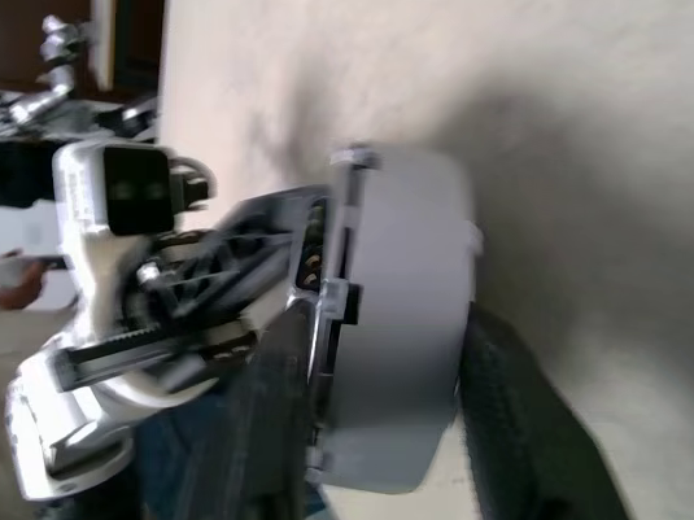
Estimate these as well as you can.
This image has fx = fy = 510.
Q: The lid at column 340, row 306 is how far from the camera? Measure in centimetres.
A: It's roughly 8.5 cm from the lens.
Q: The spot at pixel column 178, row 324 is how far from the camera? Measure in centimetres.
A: It's roughly 17.0 cm from the lens.
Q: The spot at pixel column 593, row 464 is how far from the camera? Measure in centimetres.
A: It's roughly 6.6 cm from the lens.
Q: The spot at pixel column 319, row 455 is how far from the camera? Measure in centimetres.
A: It's roughly 9.1 cm from the lens.
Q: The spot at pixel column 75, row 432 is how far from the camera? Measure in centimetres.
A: It's roughly 23.4 cm from the lens.
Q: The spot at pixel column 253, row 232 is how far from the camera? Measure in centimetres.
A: It's roughly 16.1 cm from the lens.
